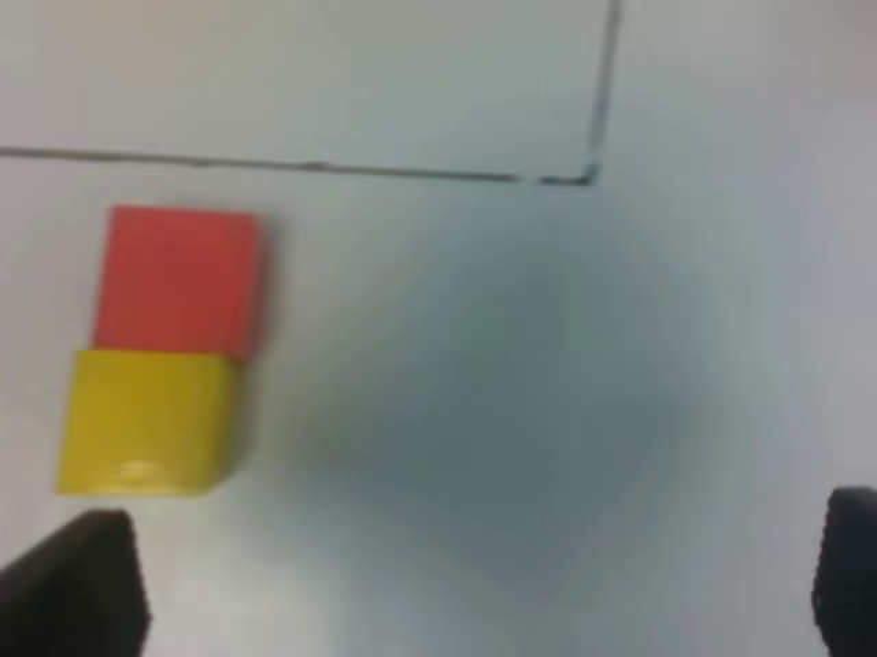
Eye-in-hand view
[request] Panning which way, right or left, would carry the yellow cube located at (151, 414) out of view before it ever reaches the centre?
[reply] right
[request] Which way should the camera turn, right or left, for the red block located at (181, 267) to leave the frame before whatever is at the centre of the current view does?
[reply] right
